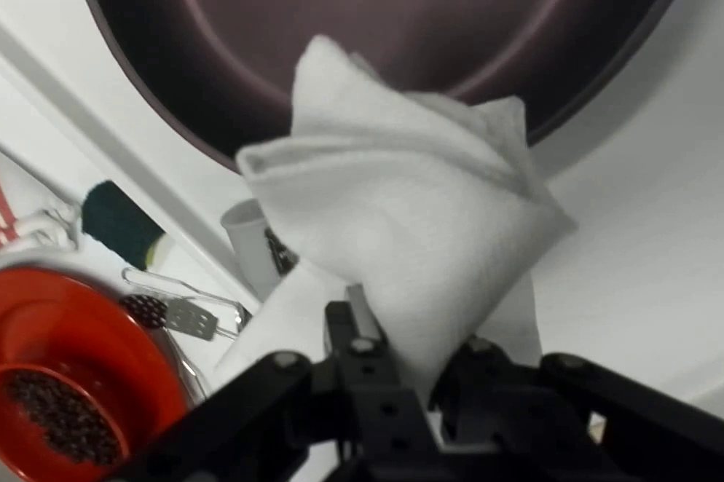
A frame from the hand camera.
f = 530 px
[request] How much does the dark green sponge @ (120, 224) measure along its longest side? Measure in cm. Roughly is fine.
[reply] Approximately 7 cm.
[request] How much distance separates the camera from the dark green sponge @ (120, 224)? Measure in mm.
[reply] Approximately 424 mm.
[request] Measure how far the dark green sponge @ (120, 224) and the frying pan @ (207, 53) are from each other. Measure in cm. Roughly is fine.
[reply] Approximately 15 cm.
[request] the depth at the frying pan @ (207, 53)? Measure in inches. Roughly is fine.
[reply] Approximately 14 in.
